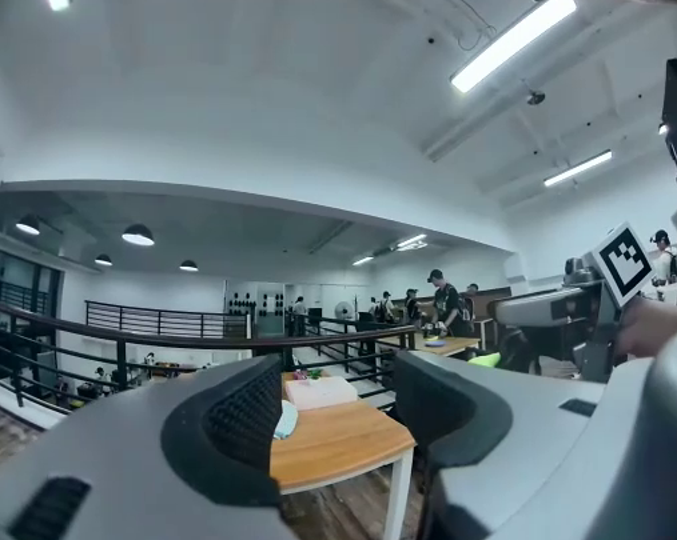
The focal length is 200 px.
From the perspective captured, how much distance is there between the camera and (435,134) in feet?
7.83

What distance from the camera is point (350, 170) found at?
6.378 ft

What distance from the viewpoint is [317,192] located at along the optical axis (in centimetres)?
172.0

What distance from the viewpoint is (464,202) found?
284.9 cm

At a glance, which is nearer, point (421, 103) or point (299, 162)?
point (299, 162)

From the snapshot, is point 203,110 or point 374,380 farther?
point 374,380

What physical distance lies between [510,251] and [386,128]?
11.279 ft

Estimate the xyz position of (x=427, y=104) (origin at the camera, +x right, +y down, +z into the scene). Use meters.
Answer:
(1.127, -2.059, 1.948)

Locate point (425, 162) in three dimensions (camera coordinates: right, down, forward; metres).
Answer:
(1.272, -1.570, 2.585)

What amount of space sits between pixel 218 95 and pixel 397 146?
2.21 metres

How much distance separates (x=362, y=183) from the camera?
6.495 ft

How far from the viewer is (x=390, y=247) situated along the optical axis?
18.043 feet

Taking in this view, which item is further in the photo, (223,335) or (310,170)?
(223,335)

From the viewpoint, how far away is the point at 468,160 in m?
2.70

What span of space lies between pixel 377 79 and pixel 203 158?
200.1cm

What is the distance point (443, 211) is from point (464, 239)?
0.55 metres

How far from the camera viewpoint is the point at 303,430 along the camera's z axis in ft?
2.19
